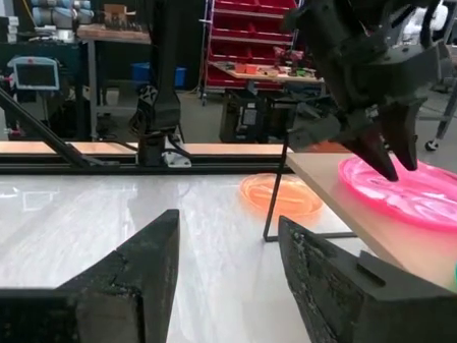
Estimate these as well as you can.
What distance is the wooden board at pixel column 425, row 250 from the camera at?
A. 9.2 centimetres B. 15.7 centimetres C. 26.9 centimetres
C
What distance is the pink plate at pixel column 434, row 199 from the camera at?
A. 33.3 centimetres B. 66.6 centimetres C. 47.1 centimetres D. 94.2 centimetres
A
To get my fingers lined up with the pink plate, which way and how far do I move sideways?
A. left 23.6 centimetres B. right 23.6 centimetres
B
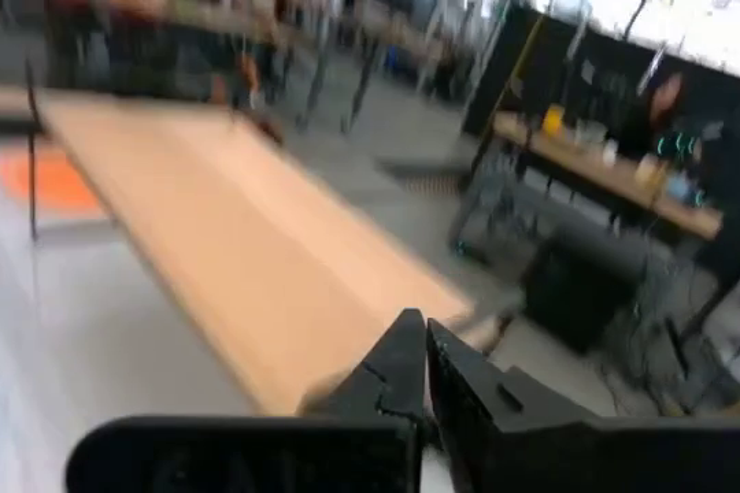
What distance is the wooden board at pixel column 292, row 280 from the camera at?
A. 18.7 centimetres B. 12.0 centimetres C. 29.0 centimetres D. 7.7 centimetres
C
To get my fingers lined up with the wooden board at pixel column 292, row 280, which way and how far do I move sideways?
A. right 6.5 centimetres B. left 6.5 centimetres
B
